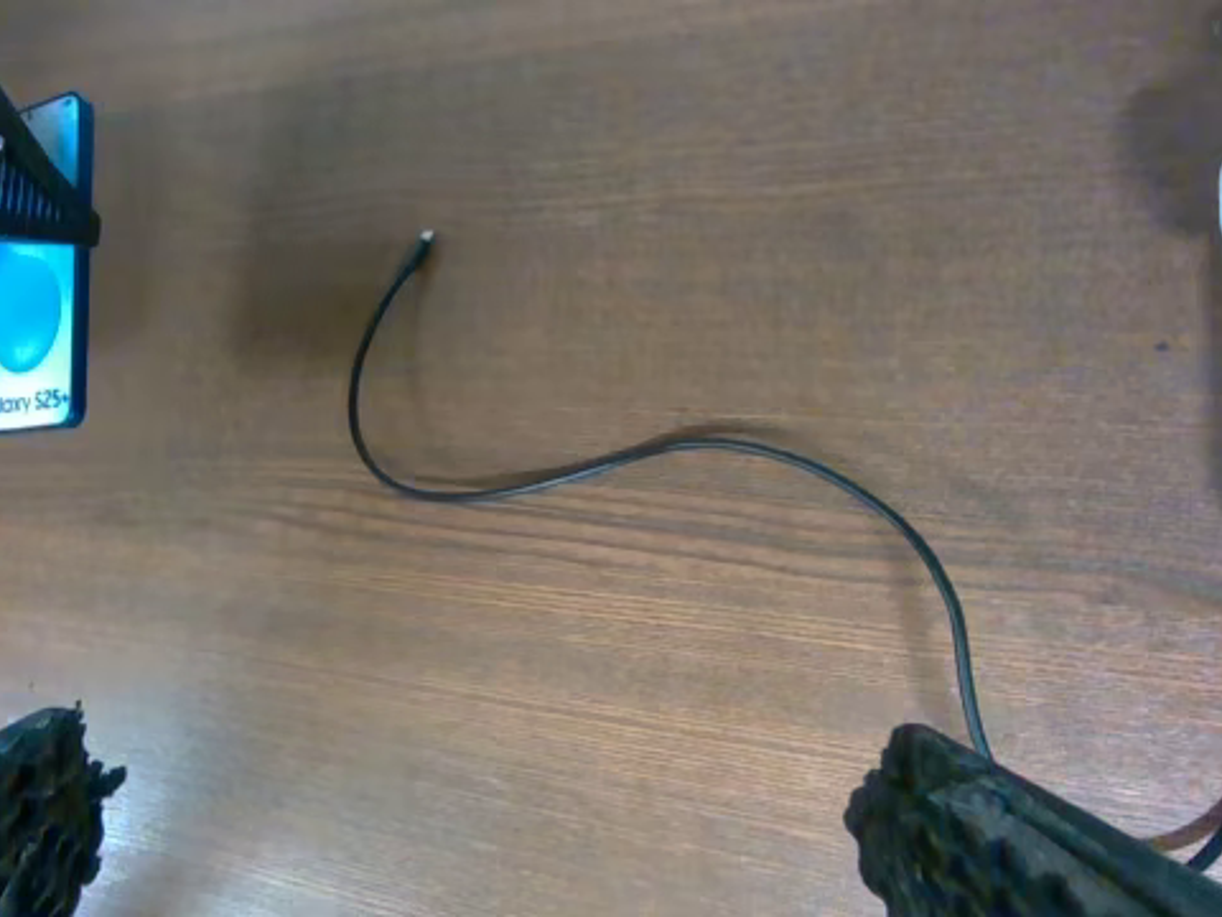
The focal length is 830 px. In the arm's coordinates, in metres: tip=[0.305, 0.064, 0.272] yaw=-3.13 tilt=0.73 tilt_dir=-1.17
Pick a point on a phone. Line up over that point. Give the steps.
Phone: at (34, 276)
Spot straight below the gripper: (702, 686)
Error right in the picture: about -0.290 m
Error up in the picture: about 0.185 m
Picture right, in the arm's axes = (cos(yaw), sin(yaw)) = (cos(-3.13), sin(-3.13)) = (-1.000, -0.012)
Picture up, in the arm's axes = (-sin(yaw), cos(yaw)) = (0.012, -1.000)
Move = error right * picture right + error up * picture up = -0.290 * (-1.000, -0.012) + 0.185 * (0.012, -1.000) = (0.292, -0.182) m
Goal = tip + move = (0.305, 0.064) + (0.292, -0.182) = (0.597, -0.118) m
Length of the move = sqrt(0.292^2 + (-0.182)^2) = 0.344 m
Lined up to begin with (within 0.02 m)? 0.344 >= 0.02, so no
